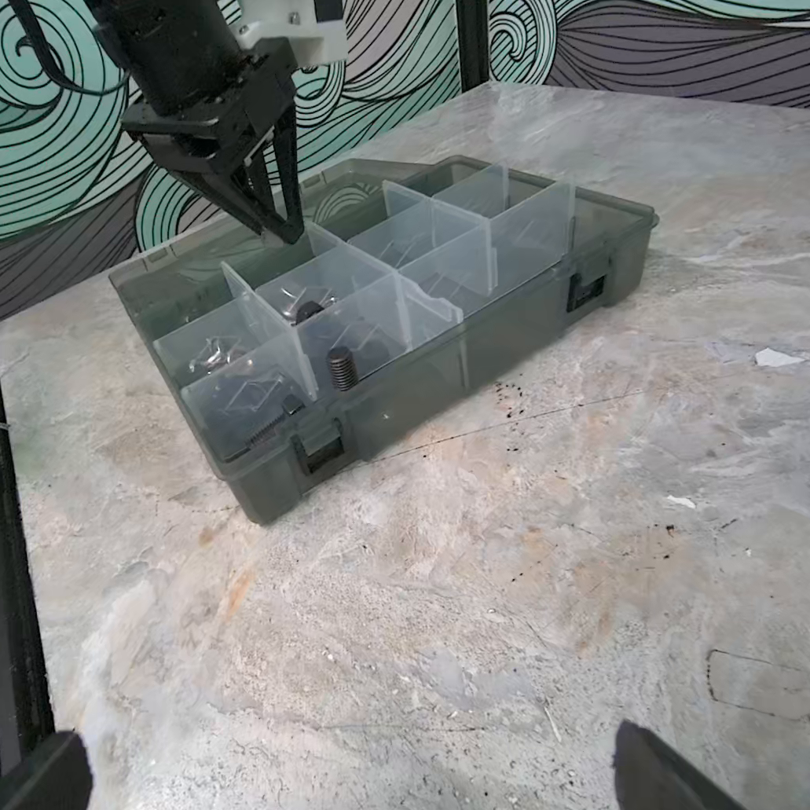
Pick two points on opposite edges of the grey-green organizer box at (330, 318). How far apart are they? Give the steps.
Physical size ≈ 28.9 cm
Opposite edges: (177, 403), (571, 186)
Size in the image = sqrt((571 - 177)^2 + (403 - 186)^2) = 450 px
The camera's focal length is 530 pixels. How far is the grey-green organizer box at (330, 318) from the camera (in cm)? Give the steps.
Depth = focal length * physical size / size in the image = 530 * 28.9 / 450 = 34.0 cm
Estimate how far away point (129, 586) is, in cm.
28.5
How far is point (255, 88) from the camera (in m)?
0.269
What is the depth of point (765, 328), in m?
0.302
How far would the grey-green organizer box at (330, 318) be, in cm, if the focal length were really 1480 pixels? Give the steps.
Depth = focal length * physical size / size in the image = 1480 * 28.9 / 450 = 95.0 cm
